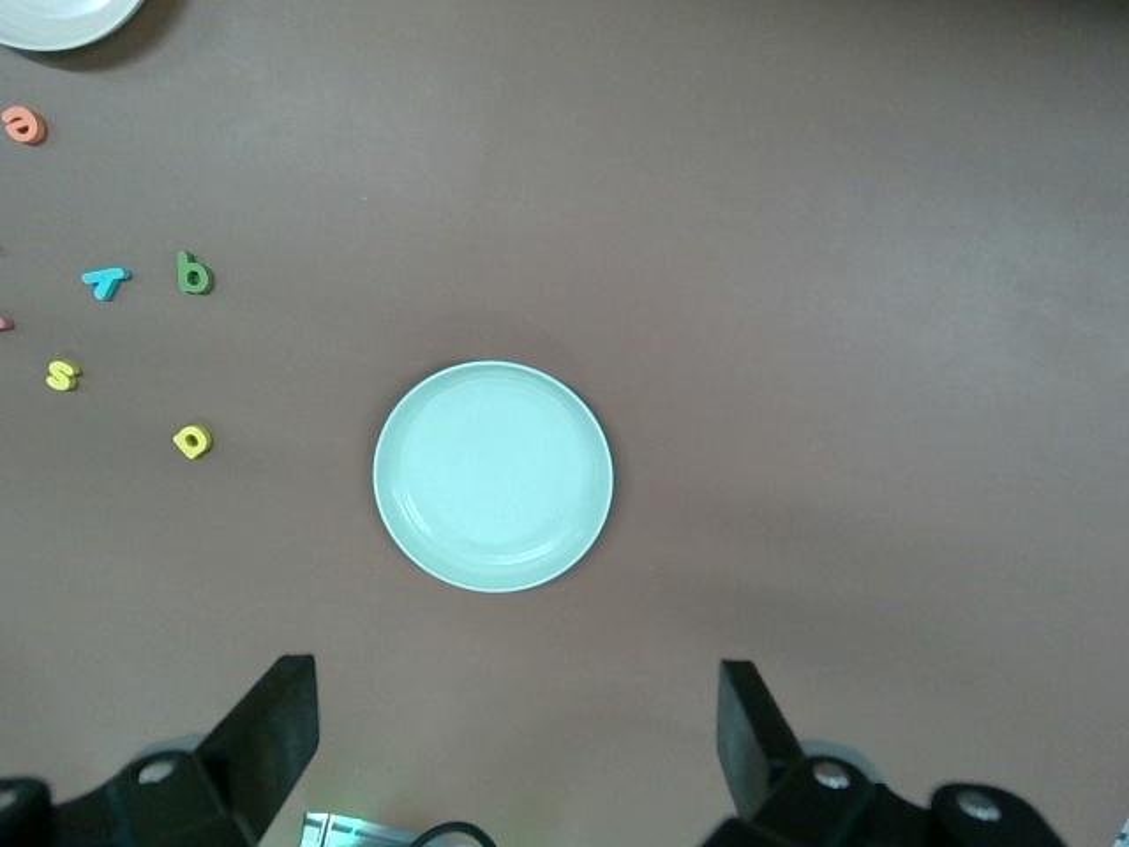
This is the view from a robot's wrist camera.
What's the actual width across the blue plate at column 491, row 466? Approximately 199 millimetres.
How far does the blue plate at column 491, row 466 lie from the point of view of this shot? Roughly 583 millimetres from the viewpoint.
